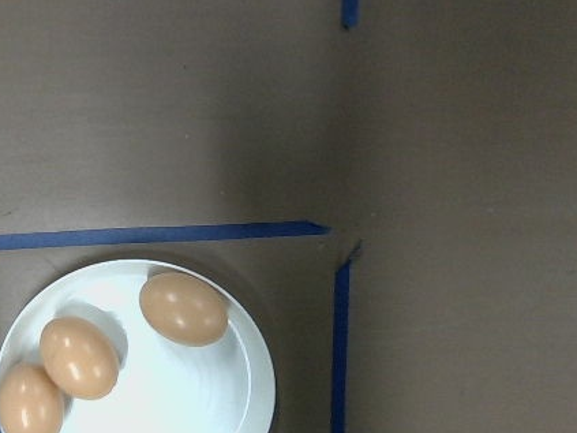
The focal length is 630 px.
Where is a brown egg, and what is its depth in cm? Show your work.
Position in the image: (183, 306)
Edge pixels: (142, 291), (225, 326)
Size in the image = √((225 − 142)² + (326 − 291)²) = 90 px
True size ≈ 5.6 cm
Distance from the camera = focal length × true size / size in the image = 630 × 5.6 / 90 = 39.2 cm
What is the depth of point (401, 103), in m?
0.385
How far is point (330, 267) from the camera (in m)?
0.411
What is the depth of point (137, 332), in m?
0.416
